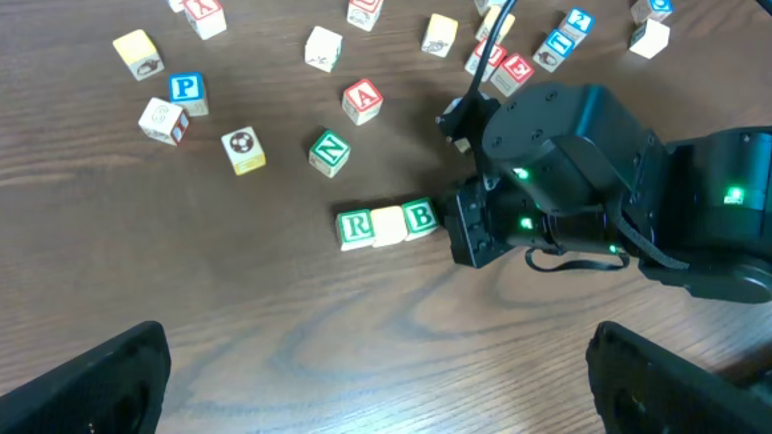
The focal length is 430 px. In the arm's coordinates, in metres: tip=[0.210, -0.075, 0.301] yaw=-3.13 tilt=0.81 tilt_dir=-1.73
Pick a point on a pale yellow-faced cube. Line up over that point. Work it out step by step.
Pale yellow-faced cube: at (441, 33)
Spot straight below the gripper: (312, 347)
Gap right in the picture ≈ 0.121 m
Gap up in the picture ≈ 0.325 m
Picture right, in the arm's axes = (cos(yaw), sin(yaw)) = (cos(-3.13), sin(-3.13)) = (-1.000, -0.012)
Picture up, in the arm's axes = (-sin(yaw), cos(yaw)) = (0.012, -1.000)
Move = gap right × picture right + gap up × picture up = 0.121 × (-1.000, -0.012) + 0.325 × (0.012, -1.000) = (-0.117, -0.326) m
New position = tip + move = (0.210, -0.075) + (-0.117, -0.326) = (0.093, -0.401) m
Distance to move = √((-0.117)² + (-0.326)²) = 0.346 m
Lined up before the move (within 0.02 m)? 0.346 ≥ 0.02, so no
